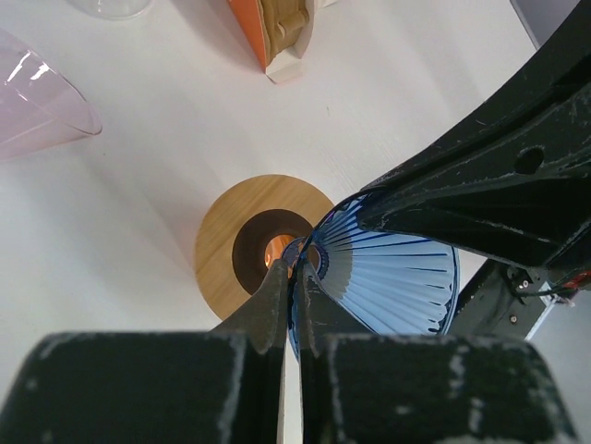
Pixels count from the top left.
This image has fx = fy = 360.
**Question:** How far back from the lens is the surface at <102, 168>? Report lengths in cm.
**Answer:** Looks like 35.0 centimetres.

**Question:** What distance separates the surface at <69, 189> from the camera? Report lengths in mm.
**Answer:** About 338 millimetres from the camera.

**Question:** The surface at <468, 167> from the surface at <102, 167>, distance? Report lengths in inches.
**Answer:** It comes to 13.3 inches.

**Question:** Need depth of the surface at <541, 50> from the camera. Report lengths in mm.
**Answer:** Close to 115 millimetres.

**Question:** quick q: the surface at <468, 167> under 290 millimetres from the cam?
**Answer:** yes

